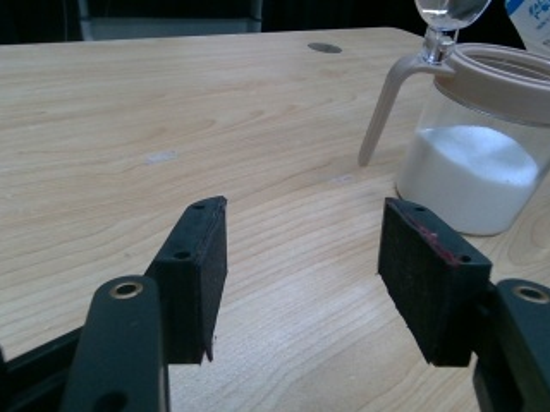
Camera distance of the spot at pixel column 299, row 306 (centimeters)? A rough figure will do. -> 17 centimeters.
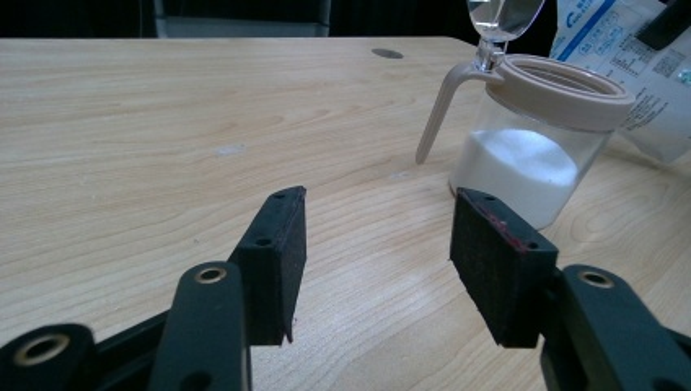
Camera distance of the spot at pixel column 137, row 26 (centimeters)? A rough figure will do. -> 149 centimeters.
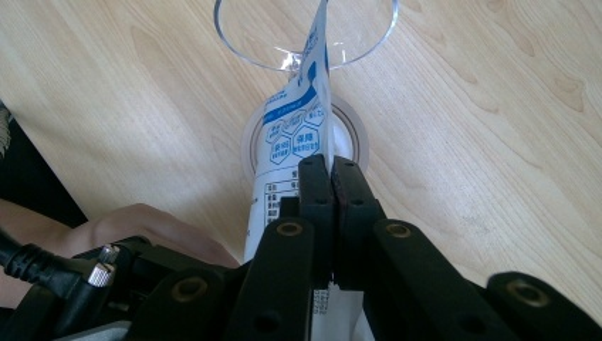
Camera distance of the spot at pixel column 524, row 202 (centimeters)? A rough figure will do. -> 28 centimeters.
